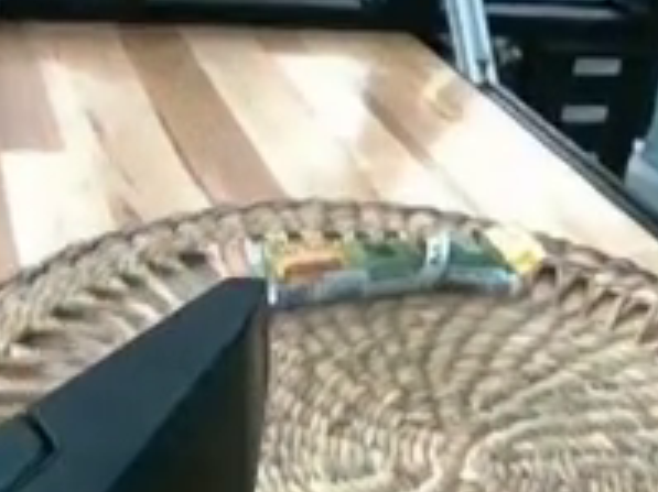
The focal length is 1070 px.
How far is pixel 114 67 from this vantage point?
693 millimetres

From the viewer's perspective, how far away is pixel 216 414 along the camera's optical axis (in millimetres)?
87

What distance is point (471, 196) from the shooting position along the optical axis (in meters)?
0.590

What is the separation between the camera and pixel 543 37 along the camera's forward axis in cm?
94.2

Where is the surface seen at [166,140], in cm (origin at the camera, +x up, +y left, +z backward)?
(6.0, 8.8, -60.3)

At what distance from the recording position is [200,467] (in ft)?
0.272

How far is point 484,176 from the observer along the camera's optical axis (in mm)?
616

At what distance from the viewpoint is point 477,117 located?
709mm

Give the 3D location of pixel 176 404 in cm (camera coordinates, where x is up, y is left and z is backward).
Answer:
(-1.1, 1.1, -7.9)

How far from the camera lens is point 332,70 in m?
0.749

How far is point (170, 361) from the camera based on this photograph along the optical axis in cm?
8.7

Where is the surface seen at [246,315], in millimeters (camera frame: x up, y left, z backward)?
(-6, 7, -97)
